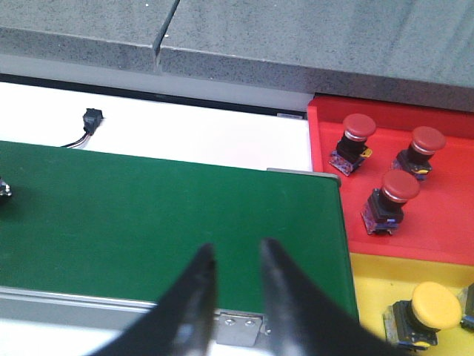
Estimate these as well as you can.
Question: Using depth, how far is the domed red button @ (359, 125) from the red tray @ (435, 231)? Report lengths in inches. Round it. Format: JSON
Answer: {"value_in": 6}

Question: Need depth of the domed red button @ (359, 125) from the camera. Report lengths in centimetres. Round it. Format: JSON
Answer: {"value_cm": 43}

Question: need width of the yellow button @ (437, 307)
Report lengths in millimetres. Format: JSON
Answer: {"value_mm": 38}

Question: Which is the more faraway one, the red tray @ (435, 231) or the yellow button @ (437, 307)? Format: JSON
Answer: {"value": "red tray"}

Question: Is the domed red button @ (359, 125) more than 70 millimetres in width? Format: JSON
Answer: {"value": false}

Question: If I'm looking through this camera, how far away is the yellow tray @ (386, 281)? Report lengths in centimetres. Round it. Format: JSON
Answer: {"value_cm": 38}

